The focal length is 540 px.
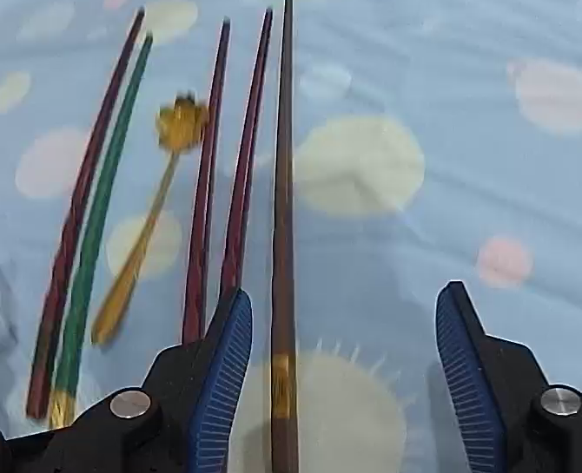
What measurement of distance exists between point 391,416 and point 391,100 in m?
0.133

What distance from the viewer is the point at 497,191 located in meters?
0.192

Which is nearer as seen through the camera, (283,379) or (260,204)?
(283,379)

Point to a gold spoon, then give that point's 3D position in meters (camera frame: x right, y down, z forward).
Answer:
(181, 127), at (-0.050, -0.048, 0.237)

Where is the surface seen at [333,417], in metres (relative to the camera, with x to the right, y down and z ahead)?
(0.013, 0.058, 0.165)

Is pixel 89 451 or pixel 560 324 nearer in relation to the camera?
pixel 89 451

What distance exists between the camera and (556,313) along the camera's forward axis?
0.164 m

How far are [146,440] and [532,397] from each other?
2.42 inches

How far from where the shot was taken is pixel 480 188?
194 mm

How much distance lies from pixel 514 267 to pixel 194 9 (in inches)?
9.06

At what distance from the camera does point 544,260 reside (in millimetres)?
174

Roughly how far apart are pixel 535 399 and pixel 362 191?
0.137 metres

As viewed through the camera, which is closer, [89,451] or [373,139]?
[89,451]

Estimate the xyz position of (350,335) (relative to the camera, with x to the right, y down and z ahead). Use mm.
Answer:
(19, 33, 179)

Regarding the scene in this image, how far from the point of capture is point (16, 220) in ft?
0.781

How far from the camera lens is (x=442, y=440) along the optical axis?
0.505ft

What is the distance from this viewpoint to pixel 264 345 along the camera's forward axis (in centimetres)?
18.3

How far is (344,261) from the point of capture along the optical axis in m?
0.193
